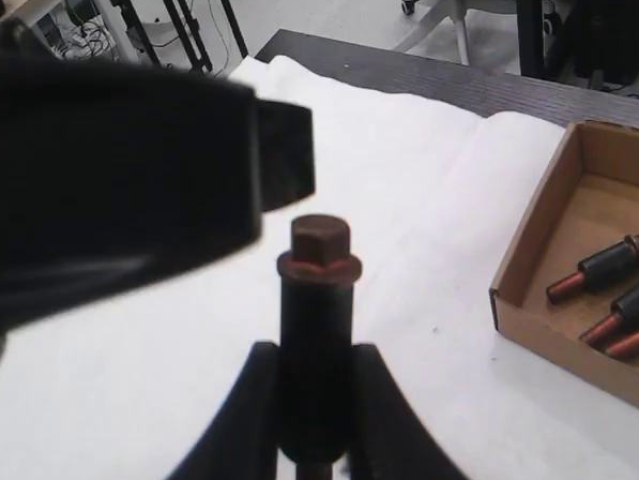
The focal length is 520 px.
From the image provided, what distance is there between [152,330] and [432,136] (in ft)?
1.038

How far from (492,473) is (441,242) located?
0.580 feet

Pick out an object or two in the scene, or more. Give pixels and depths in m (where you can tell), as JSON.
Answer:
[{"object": "black sleeve", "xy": [315, 342], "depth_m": 0.120}, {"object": "cardboard box", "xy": [531, 310]}, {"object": "copper bolt", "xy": [319, 248], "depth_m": 0.121}]

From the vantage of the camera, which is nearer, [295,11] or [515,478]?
[515,478]

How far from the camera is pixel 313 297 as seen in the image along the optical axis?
12.0 centimetres

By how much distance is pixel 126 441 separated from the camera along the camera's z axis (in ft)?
1.371

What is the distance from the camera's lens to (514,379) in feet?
1.144

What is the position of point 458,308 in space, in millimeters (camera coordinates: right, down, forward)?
(101, 49, 394)

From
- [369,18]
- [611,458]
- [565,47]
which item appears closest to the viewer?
[611,458]

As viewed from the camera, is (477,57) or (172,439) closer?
(172,439)

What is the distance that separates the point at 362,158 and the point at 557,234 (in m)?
0.205

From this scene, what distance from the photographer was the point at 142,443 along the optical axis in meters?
0.413

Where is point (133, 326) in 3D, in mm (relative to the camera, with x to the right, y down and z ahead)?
(-169, 78, 495)

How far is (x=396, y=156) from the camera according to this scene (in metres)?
0.519

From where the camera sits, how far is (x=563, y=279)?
0.367m

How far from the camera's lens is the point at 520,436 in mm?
326

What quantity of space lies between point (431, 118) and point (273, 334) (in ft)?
0.877

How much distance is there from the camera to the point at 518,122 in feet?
1.607
